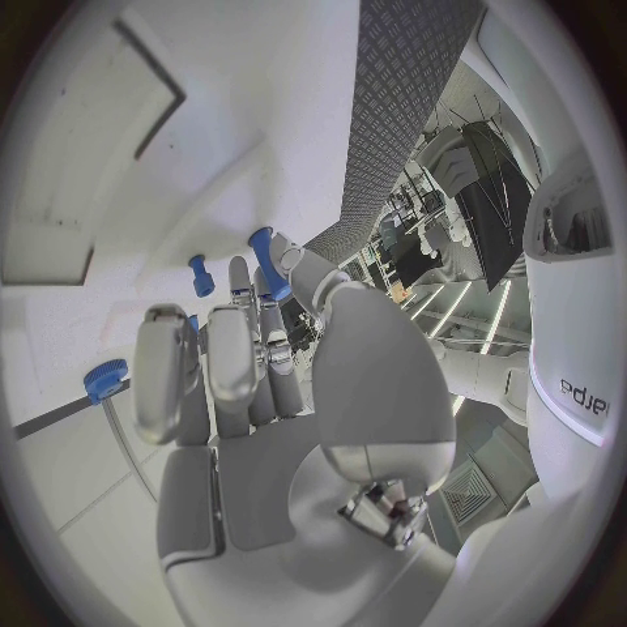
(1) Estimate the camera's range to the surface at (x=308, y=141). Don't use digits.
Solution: Eighty millimetres.
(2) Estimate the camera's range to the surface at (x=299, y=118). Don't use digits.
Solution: Sixty-three millimetres.
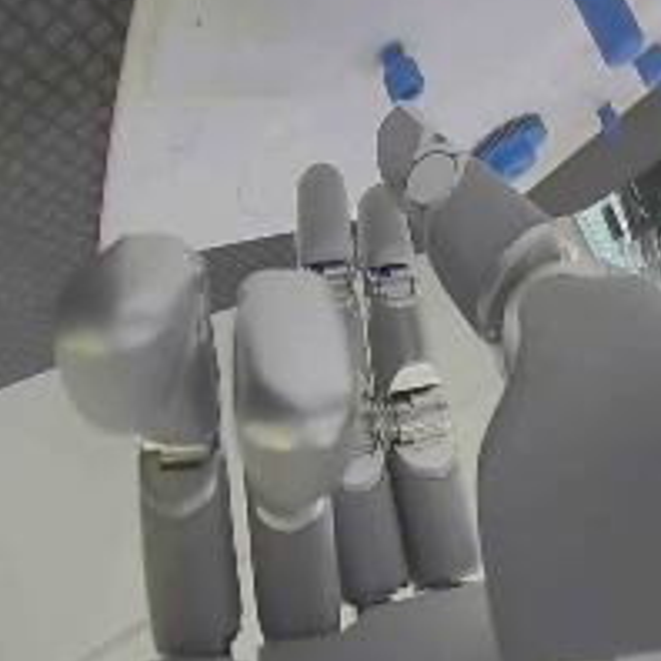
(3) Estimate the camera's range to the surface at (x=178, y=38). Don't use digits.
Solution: One hundred twenty millimetres.
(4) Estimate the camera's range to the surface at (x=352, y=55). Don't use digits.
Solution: One hundred fifty-nine millimetres.
